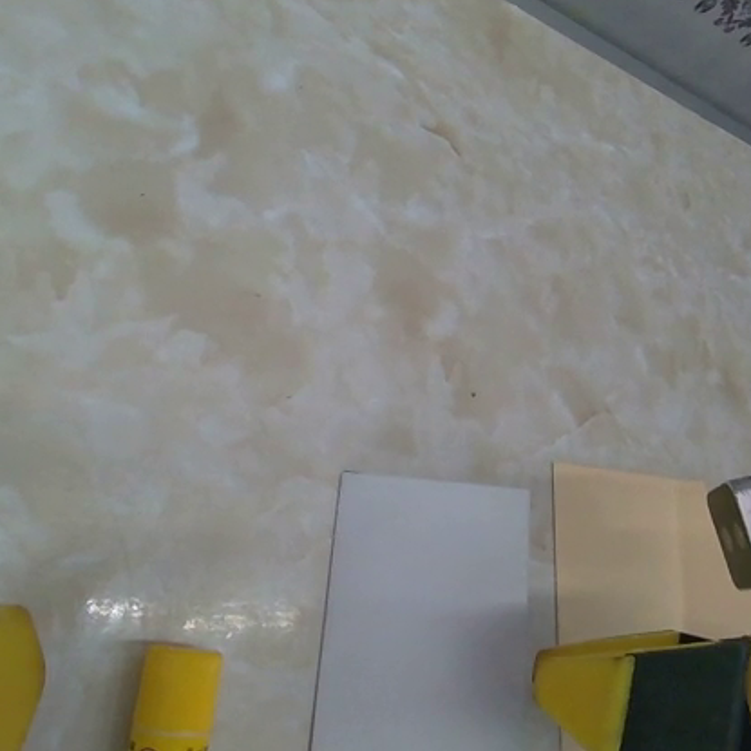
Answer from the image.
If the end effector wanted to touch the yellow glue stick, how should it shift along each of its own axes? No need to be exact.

left: 3 inches; down: 4 inches; forward: 4 inches

